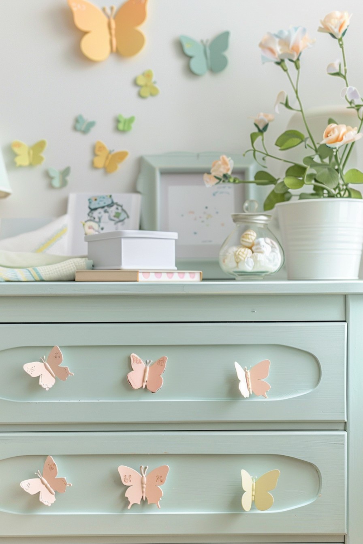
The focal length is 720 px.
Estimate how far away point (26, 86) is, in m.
1.369
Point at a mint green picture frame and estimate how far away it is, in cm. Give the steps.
Pixel: (188, 166)
Endpoints: (178, 152), (205, 278)
Size in the image = √((205 - 178)² + (278 - 152)²) = 129 px
True size ≈ 24.0 cm
Depth = focal length × true size / size in the image = 720 × 24.0 / 129 = 134.0 cm
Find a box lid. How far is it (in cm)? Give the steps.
Pixel: (131, 234)
Endpoints: (84, 236), (177, 233)
Size in the image = √((177 - 84)² + (236 - 233)²) = 93 px
True size ≈ 14.2 cm
Depth = focal length × true size / size in the image = 720 × 14.2 / 93 = 109.9 cm
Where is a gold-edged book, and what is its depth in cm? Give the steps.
Pixel: (139, 276)
Endpoints: (75, 275), (202, 275)
Size in the image = 202 - 75 = 127 px
True size ≈ 18.5 cm
Depth = focal length × true size / size in the image = 720 × 18.5 / 127 = 104.9 cm
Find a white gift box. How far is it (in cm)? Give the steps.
Pixel: (132, 249)
Endpoints: (88, 249), (174, 251)
Size in the image = √((174 - 88)² + (251 - 249)²) = 86 px
True size ≈ 13.2 cm
Depth = focal length × true size / size in the image = 720 × 13.2 / 86 = 110.5 cm
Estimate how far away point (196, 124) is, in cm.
136.6
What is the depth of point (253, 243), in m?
1.126
